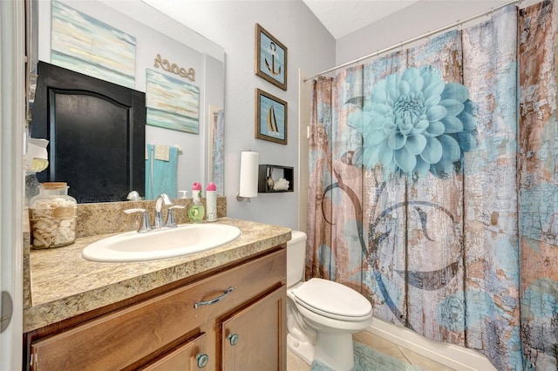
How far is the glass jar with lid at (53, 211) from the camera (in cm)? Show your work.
Opposite edges: (53, 181), (53, 248)
True span ≈ 20.5 cm
Span in the image = 248 - 181 = 67 px
Focal length ≈ 220 px
Depth = focal length × true span / span in the image = 220 × 20.5 / 67 = 67.3 cm
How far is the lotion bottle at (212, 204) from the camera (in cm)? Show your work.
Opposite edges: (211, 181), (211, 221)
True span ≈ 20.7 cm
Span in the image = 221 - 181 = 40 px
Depth = focal length × true span / span in the image = 220 × 20.7 / 40 = 113.8 cm
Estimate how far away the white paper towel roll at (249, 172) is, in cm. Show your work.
Opposite edges: (250, 151), (247, 198)
True span ≈ 28.4 cm
Span in the image = √((250 - 247)² + (198 - 151)²) = 47 px
Depth = focal length × true span / span in the image = 220 × 28.4 / 47 = 132.9 cm
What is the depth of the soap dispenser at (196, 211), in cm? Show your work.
Opposite edges: (196, 197), (196, 222)
True span ≈ 12.7 cm
Span in the image = 222 - 197 = 25 px
Depth = focal length × true span / span in the image = 220 × 12.7 / 25 = 111.8 cm
